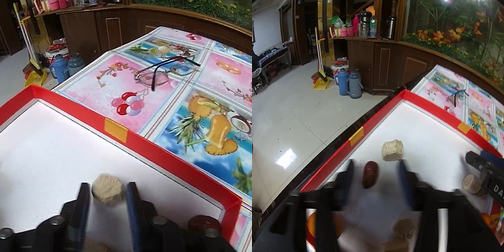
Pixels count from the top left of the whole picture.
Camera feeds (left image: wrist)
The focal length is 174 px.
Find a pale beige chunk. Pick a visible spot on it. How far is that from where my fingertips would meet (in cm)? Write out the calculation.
Where the fingertips would meet: pixel (108, 192), depth: about 12.9 cm
Pale beige chunk: pixel (108, 193), depth: about 12.3 cm
Ahead = object depth - fingertip depth = 12.3 - 12.9 = -0.6 cm
Right of the fingertips: about 0.0 cm
Down from the fingertips: about -0.1 cm
Straight-line distance = sqrt(ahead^2 + right^2 + down^2) = sqrt((-0.6)^2 + 0.0^2 + (-0.1)^2) = 0.6 cm
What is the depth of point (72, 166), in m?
0.154
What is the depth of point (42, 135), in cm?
17.9
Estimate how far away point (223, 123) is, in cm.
17.7
